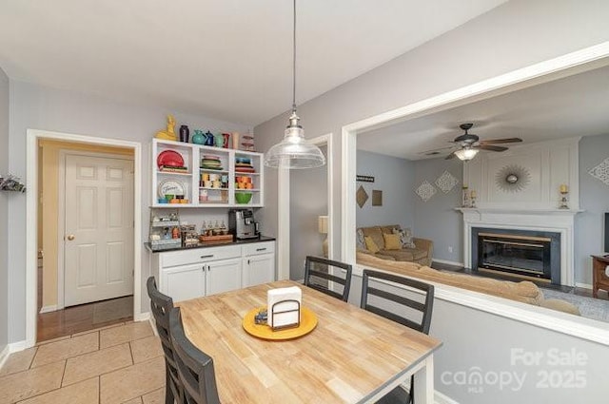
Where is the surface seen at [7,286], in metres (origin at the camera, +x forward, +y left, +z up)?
(2.37, 2.72, -0.77)

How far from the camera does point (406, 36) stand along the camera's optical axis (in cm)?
182

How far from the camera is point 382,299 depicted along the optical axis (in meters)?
2.24

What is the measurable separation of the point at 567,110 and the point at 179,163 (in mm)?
4690

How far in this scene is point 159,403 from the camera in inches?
71.3

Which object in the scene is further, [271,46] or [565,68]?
[271,46]

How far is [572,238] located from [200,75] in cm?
604

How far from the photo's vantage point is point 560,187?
14.5ft

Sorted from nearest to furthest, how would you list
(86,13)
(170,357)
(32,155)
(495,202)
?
(170,357) → (86,13) → (32,155) → (495,202)

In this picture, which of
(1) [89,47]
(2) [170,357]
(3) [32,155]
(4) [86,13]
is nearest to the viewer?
(2) [170,357]

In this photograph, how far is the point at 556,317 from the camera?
4.42 feet

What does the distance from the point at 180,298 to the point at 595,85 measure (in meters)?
4.58

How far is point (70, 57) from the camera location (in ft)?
6.84

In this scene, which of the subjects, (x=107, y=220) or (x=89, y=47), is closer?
(x=89, y=47)

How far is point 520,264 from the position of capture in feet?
16.2

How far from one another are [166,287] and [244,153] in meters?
1.88

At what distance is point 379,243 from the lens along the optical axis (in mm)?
5105

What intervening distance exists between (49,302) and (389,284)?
4.18 metres

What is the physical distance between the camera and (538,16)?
4.51 ft

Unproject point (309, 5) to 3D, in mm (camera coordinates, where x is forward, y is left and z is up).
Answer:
(1547, -31, 1173)

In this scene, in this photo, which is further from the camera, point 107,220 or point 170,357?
point 107,220

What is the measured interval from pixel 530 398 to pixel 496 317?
0.43m

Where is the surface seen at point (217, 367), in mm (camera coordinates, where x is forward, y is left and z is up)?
(989, 331, -630)
